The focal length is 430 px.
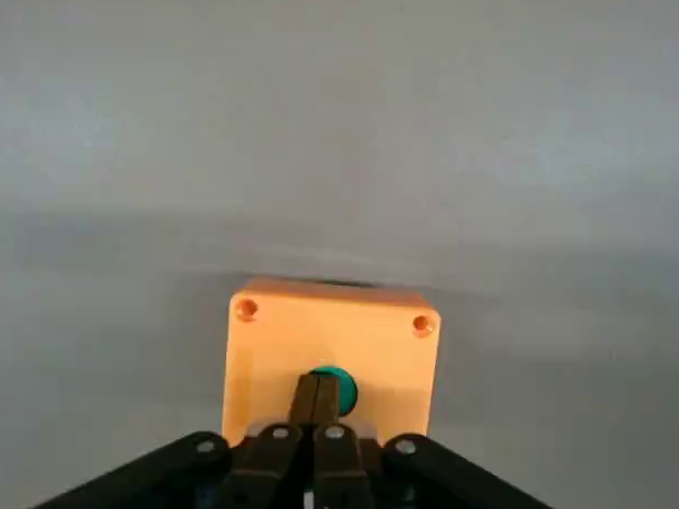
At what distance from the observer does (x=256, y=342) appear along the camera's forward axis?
16.9 centimetres

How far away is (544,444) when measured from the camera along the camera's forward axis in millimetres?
246

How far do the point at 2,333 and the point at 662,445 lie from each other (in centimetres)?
38.2

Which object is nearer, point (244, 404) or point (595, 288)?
point (244, 404)

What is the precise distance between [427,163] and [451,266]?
2.25 inches

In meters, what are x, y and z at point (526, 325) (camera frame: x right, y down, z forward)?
(0.104, 0.040, 0.238)

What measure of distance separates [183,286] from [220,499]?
173mm

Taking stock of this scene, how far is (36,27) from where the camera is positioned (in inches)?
8.68

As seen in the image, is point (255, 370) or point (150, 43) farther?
point (150, 43)

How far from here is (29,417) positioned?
0.244 meters

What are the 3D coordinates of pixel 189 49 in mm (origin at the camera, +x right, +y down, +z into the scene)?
(-77, -106, 222)

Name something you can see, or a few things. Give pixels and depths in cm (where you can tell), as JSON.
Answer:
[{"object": "orange button box", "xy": [332, 336], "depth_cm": 16.8}, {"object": "green button", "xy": [346, 393]}]

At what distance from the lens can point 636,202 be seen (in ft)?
0.756

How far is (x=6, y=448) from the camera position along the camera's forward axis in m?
0.246

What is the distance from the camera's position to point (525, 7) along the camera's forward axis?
219 millimetres

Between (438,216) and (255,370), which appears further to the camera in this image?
(438,216)

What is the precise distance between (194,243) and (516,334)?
18.4 cm

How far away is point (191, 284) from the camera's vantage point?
23.6cm
